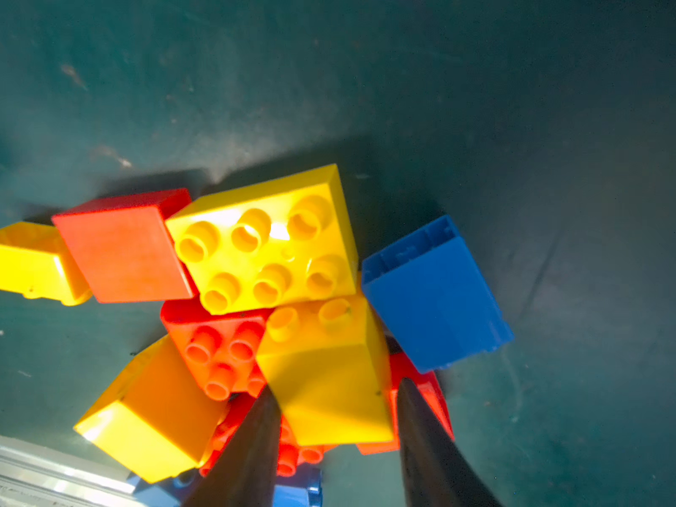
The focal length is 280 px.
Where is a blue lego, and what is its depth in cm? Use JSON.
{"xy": [425, 289], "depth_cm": 8.0}
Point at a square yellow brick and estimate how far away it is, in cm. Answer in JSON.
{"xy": [321, 358], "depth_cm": 7.8}
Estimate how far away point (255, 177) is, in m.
0.093
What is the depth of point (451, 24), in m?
0.071
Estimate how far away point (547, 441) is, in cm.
12.8
